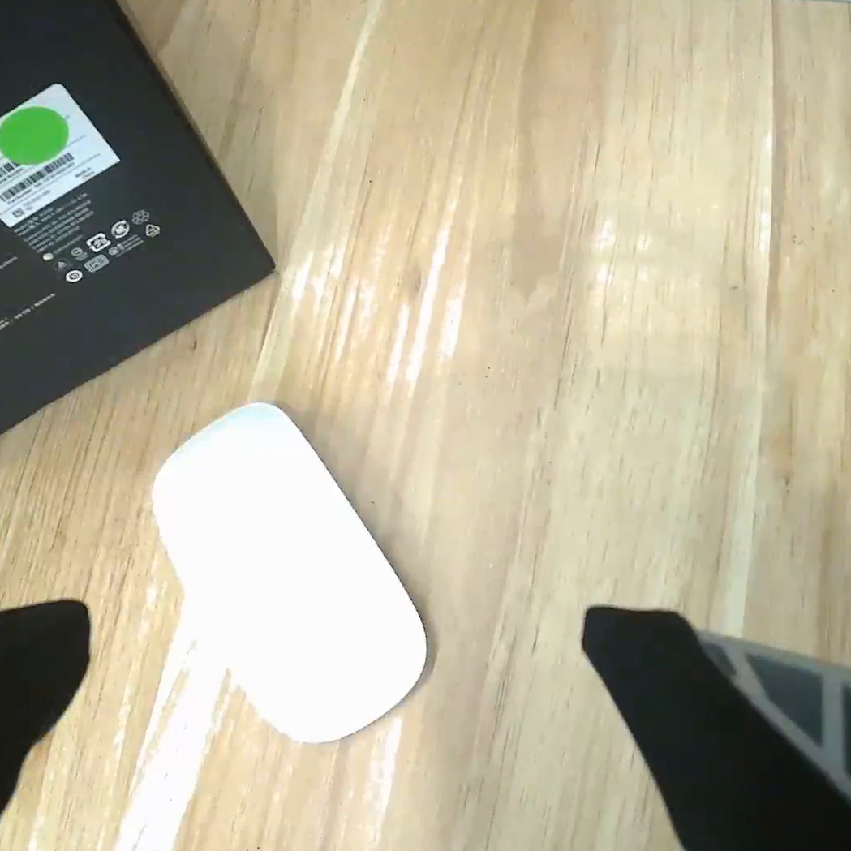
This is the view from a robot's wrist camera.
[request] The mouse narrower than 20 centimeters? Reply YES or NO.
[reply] YES
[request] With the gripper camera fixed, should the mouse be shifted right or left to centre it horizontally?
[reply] right
